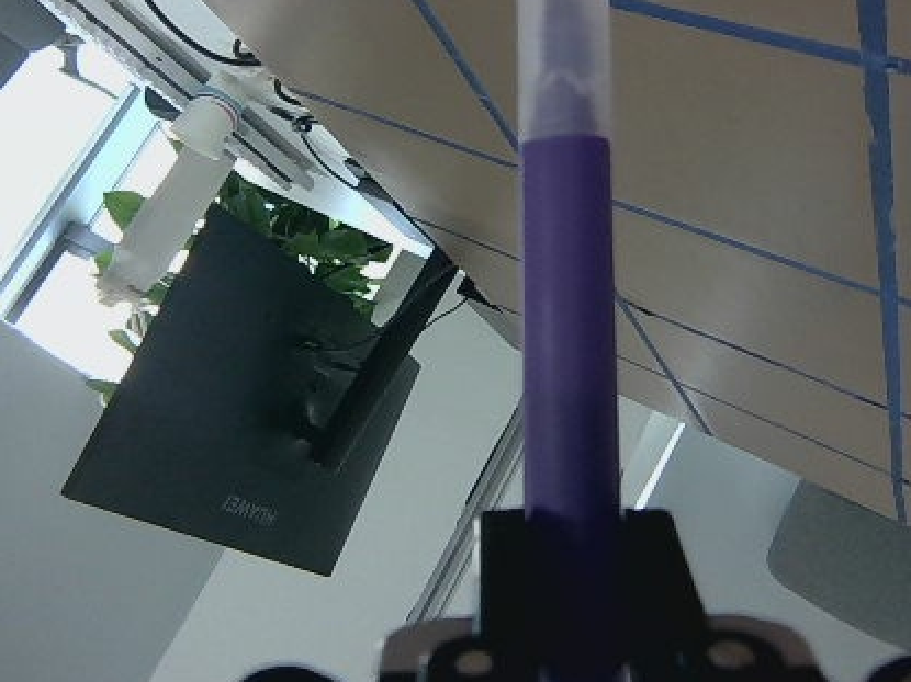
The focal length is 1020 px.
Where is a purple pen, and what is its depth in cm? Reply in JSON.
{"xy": [565, 33], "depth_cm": 16.6}
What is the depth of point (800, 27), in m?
0.38
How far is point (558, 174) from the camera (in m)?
0.16
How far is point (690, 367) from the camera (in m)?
1.00
